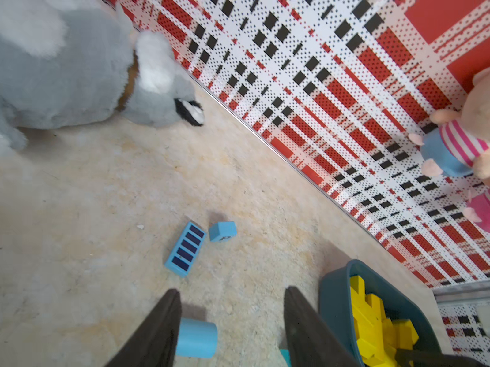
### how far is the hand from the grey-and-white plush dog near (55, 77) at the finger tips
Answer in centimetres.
22.9 centimetres

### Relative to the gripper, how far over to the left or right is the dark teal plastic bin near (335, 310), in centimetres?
15.4 centimetres right

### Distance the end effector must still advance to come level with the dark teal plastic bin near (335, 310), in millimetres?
130 millimetres

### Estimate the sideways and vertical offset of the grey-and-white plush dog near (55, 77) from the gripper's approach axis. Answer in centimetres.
15.8 centimetres left and 8.3 centimetres up

